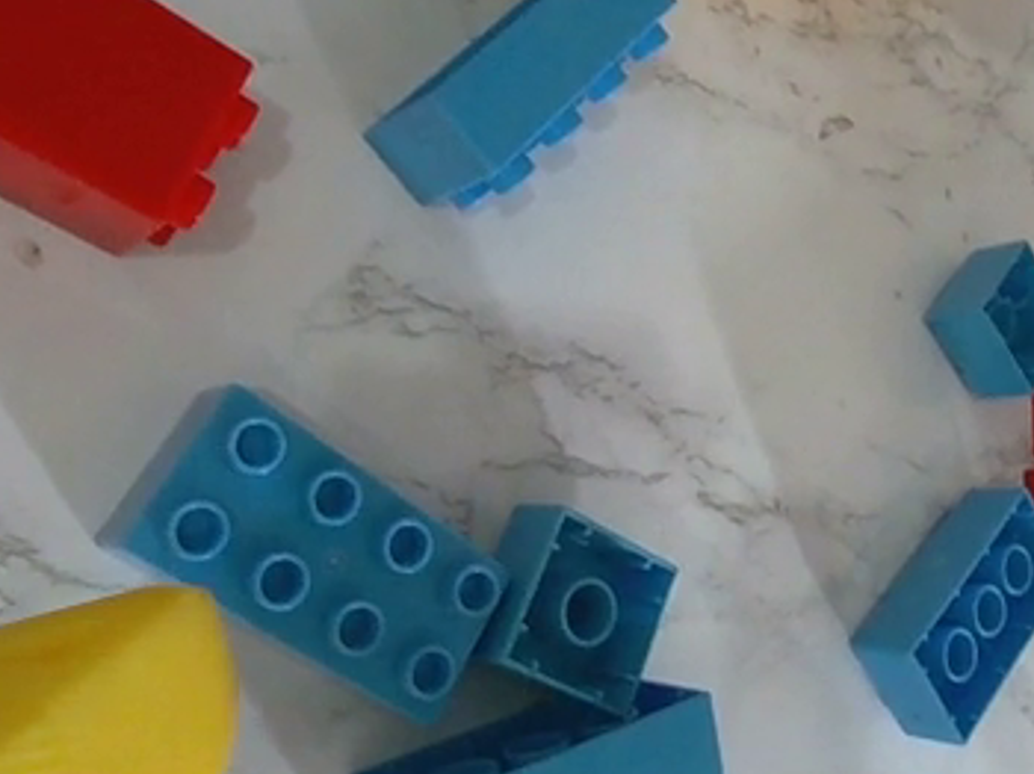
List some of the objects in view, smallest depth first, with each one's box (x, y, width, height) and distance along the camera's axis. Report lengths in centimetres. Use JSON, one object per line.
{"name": "blue toy brick", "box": [103, 387, 402, 337], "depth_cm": 19.0}
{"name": "blue toy brick", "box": [479, 505, 198, 207], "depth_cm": 23.2}

